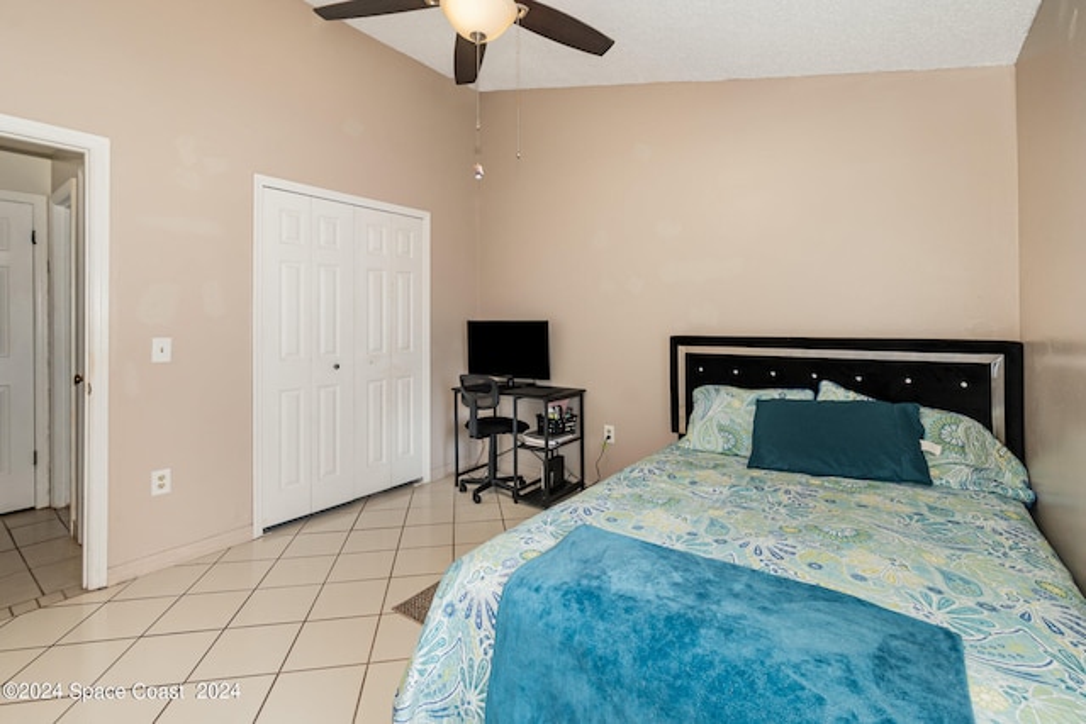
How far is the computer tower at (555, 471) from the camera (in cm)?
383.1
